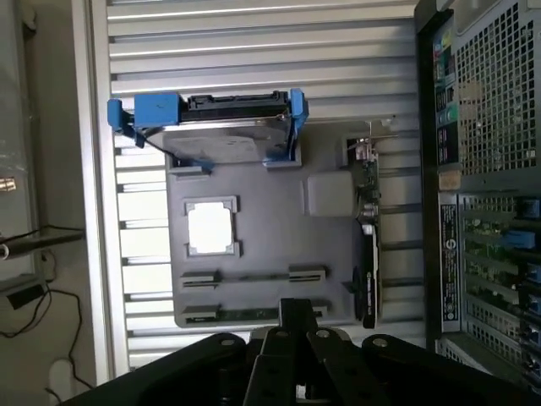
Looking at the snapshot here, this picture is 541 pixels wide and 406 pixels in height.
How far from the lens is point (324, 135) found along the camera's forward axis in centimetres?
34.8

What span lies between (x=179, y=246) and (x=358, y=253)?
0.600ft

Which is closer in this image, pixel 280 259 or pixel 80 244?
pixel 280 259

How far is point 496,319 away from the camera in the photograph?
282mm

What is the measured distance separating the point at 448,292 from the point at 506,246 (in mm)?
97

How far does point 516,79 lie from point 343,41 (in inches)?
7.18

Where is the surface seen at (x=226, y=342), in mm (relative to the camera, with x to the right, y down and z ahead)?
(-13, 41, 101)

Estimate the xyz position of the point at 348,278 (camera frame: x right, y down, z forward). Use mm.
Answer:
(82, 75, 348)

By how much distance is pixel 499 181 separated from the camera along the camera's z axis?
0.243 metres

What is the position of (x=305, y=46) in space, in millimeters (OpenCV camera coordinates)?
(38, -172, 355)

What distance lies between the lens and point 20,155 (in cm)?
107.5

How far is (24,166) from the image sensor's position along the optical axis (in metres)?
1.077

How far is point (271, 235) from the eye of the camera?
34.9cm

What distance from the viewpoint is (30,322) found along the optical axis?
1.221 m

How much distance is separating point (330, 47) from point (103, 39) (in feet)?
0.804

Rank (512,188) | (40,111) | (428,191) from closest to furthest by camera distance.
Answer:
1. (512,188)
2. (428,191)
3. (40,111)

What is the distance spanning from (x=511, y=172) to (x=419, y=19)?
19.3cm

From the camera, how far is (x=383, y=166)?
0.355 metres

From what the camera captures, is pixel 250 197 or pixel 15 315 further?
pixel 15 315

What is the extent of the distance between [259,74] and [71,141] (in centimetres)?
107.8

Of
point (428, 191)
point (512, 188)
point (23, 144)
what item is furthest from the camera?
point (23, 144)

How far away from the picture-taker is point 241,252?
0.349 meters
